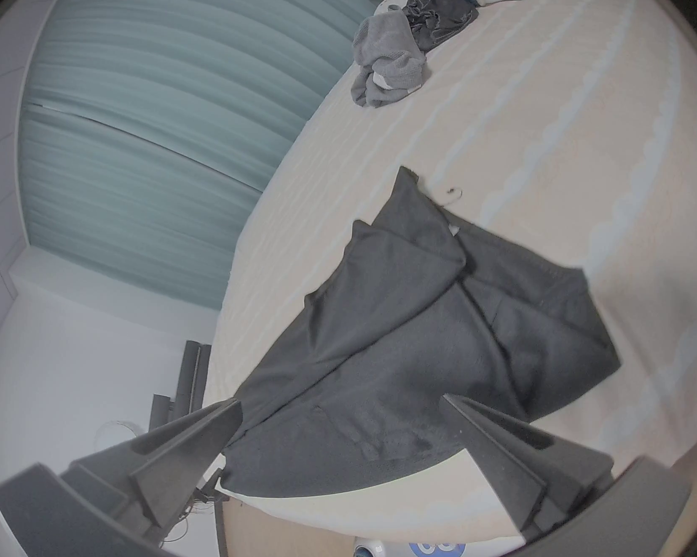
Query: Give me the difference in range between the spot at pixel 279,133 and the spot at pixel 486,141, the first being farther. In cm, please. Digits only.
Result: 109.4
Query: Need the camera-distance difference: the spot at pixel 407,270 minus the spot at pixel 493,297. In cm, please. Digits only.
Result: 6.0
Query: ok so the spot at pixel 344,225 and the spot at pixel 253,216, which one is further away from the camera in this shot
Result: spot at pixel 253,216
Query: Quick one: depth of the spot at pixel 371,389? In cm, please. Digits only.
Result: 15.6
